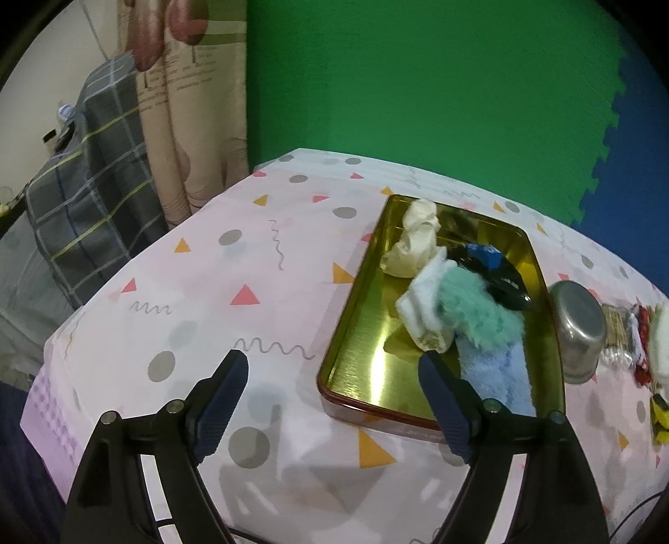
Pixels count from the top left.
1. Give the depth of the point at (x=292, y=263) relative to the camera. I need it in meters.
0.267 meters
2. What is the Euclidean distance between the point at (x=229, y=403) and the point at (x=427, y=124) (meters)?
0.492 meters
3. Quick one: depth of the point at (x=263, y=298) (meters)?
0.237 meters
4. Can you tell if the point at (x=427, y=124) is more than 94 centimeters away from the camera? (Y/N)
N
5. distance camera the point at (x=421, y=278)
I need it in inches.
7.3 inches
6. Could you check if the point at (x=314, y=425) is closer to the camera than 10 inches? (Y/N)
Y
